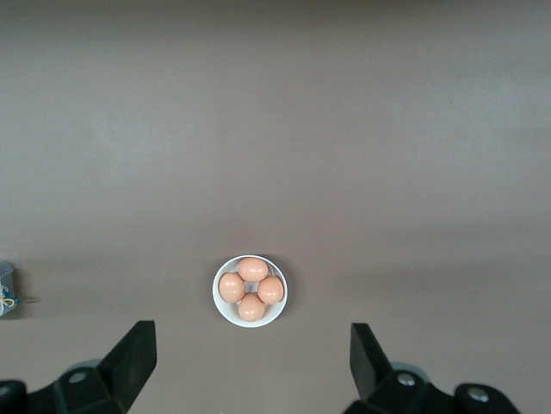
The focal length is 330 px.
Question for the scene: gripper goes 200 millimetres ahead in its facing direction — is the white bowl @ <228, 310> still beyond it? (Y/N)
Y
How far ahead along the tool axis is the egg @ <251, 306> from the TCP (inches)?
about 14 inches
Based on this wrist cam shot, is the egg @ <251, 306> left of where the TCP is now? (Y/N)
Y
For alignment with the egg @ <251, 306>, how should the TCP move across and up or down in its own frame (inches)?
left 1 inch / down 5 inches
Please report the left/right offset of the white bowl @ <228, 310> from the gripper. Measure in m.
left 0.07 metres
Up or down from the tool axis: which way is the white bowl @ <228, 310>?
down
